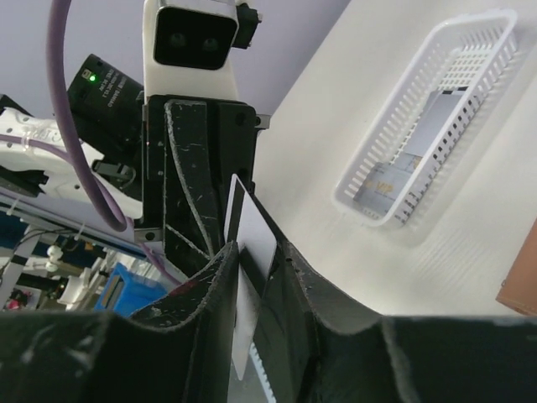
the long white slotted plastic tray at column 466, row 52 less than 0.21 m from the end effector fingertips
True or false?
false
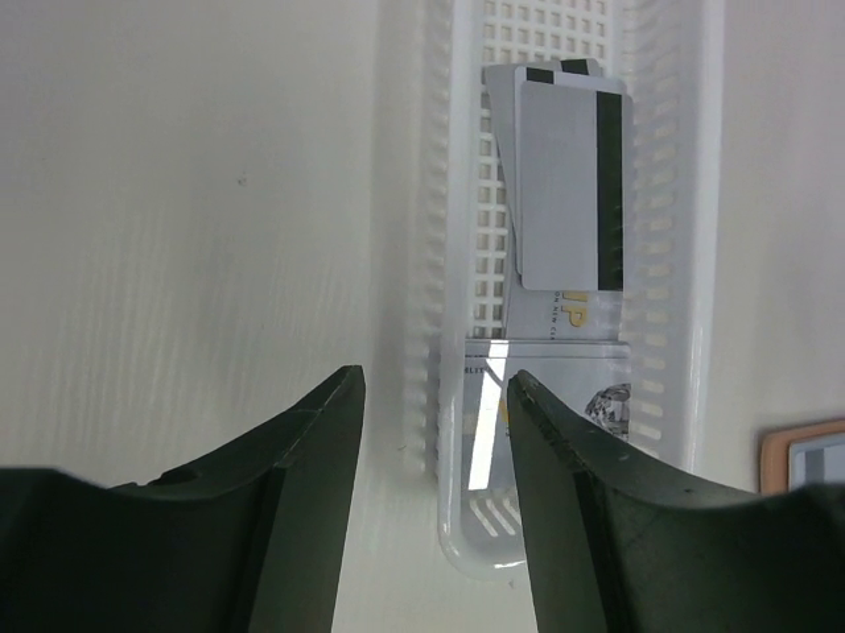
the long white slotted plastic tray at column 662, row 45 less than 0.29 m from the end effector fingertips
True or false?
true
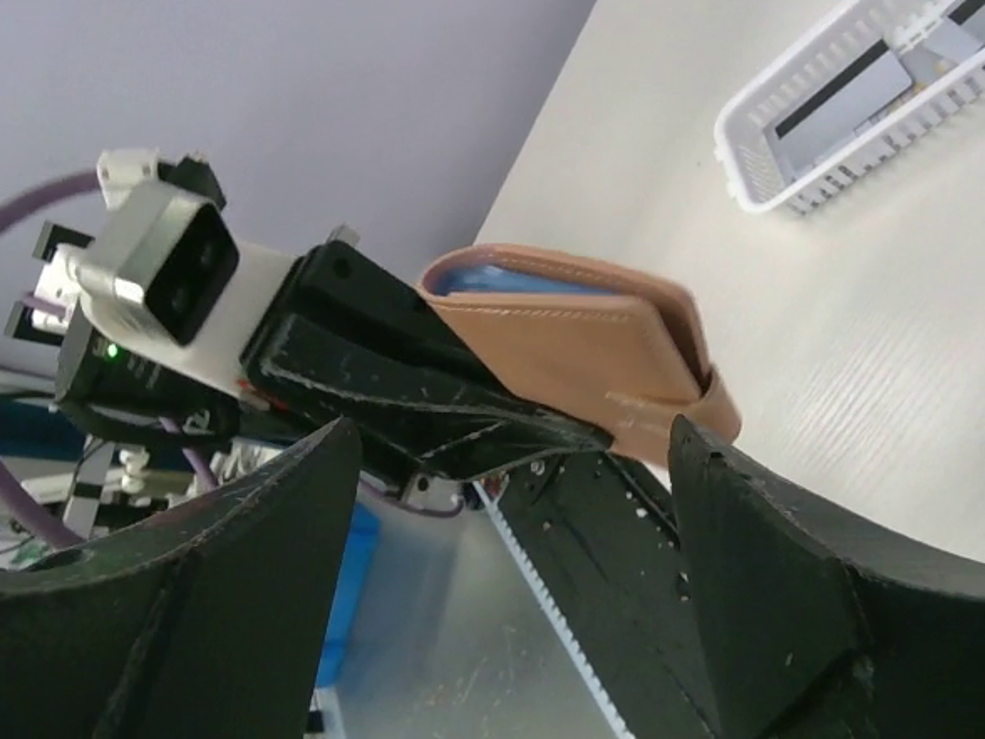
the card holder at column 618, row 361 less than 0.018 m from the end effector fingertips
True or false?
false
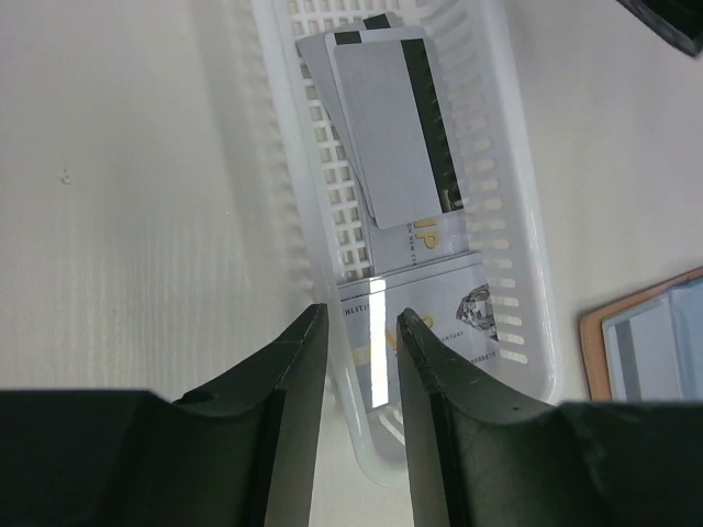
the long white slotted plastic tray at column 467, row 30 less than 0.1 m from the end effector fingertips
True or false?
false
